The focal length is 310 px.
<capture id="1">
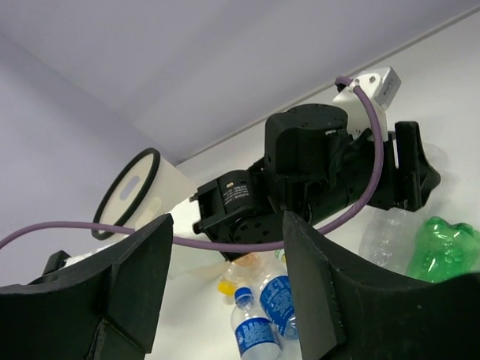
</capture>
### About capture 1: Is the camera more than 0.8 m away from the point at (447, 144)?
No

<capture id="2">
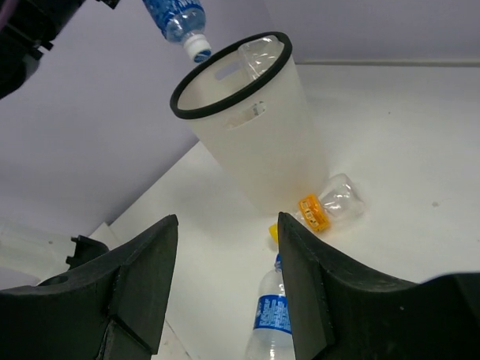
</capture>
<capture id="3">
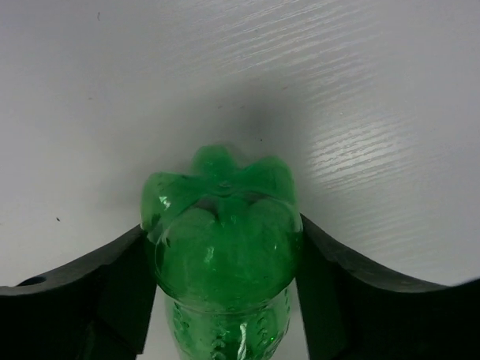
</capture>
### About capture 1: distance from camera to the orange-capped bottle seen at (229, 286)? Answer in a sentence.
The distance between the lens and the orange-capped bottle seen at (229, 286) is 0.565 m.

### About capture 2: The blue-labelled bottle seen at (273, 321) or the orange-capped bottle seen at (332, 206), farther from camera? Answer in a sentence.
Of the blue-labelled bottle seen at (273, 321) and the orange-capped bottle seen at (332, 206), the camera is farther from the orange-capped bottle.

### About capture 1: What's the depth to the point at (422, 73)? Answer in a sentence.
The distance from the camera to the point at (422, 73) is 0.562 m.

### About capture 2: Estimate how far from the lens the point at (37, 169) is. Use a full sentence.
The distance from the camera to the point at (37, 169) comes out to 0.687 m.

